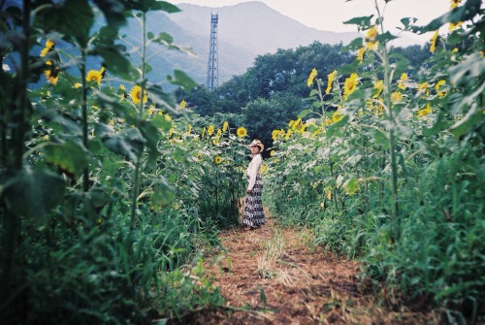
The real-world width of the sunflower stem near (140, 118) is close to 0.03 m.
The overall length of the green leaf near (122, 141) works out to 0.38 m.
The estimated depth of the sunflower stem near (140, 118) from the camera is 3.11 m.
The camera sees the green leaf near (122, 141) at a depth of 2.74 m.
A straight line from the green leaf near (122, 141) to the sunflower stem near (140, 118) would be 0.42 m long.
